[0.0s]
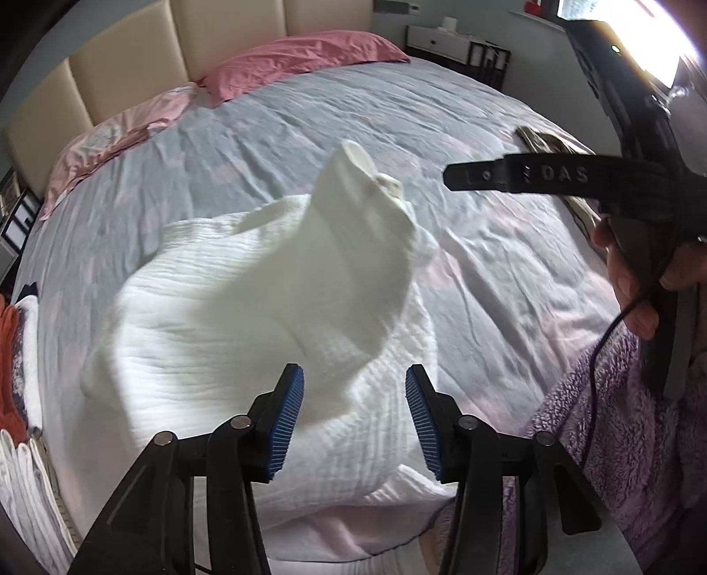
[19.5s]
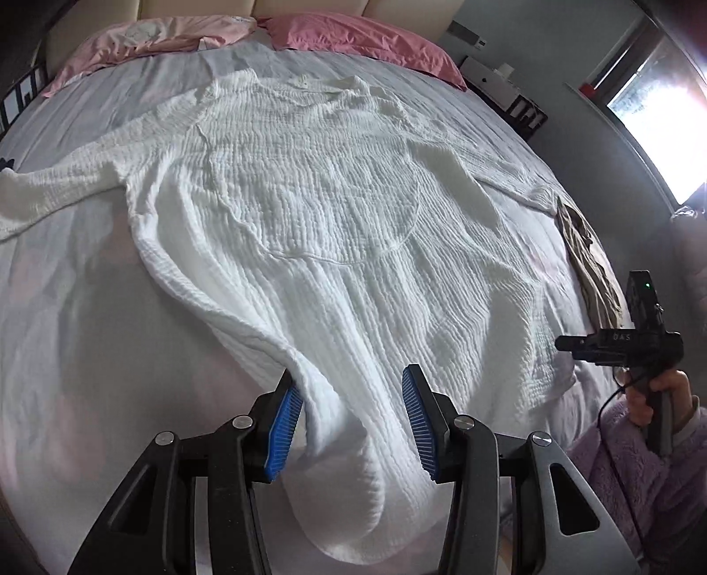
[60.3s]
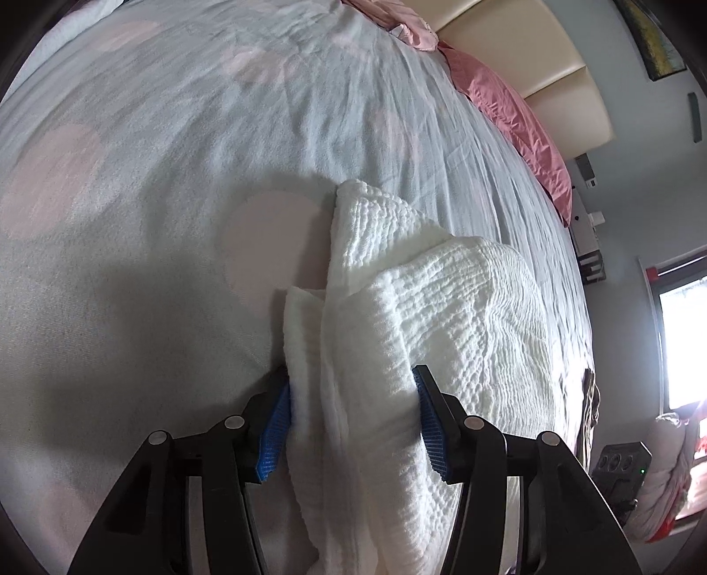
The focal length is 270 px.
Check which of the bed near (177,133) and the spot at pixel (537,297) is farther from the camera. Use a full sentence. Of the bed near (177,133) and the spot at pixel (537,297), the camera is farther from the spot at pixel (537,297).
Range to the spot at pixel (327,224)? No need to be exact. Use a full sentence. The depth of the spot at pixel (327,224) is 14 cm.
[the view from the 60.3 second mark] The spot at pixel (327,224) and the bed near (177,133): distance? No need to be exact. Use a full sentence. The segment joining the spot at pixel (327,224) and the bed near (177,133) has a length of 10 cm.
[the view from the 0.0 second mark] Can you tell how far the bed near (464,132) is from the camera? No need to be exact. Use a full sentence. In camera coordinates, the bed near (464,132) has a depth of 43 cm.
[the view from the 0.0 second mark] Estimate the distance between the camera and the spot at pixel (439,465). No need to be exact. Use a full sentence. Seen from the camera, the spot at pixel (439,465) lies at a depth of 6 cm.
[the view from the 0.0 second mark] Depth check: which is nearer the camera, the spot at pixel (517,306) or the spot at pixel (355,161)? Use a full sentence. Comparing the spot at pixel (517,306) and the spot at pixel (355,161), the smaller distance from the camera belongs to the spot at pixel (355,161).
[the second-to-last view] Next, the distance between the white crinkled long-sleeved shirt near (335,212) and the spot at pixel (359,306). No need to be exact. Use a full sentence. The estimated distance from the spot at pixel (359,306) to the white crinkled long-sleeved shirt near (335,212) is 10 cm.
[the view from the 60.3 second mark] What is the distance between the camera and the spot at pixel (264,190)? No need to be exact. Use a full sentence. Measured from the camera, the spot at pixel (264,190) is 13 cm away.
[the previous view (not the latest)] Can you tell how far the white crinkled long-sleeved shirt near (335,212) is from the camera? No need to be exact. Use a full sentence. The white crinkled long-sleeved shirt near (335,212) is at a depth of 25 cm.
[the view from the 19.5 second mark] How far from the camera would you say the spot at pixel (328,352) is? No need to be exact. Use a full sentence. From the look of it, the spot at pixel (328,352) is 19 cm from the camera.
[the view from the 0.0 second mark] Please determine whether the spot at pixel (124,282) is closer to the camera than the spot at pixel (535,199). yes
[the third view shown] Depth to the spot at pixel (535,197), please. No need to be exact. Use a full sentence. The range from the camera to the spot at pixel (535,197) is 57 cm.
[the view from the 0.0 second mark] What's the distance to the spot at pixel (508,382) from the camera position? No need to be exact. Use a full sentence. The range from the camera to the spot at pixel (508,382) is 22 cm.
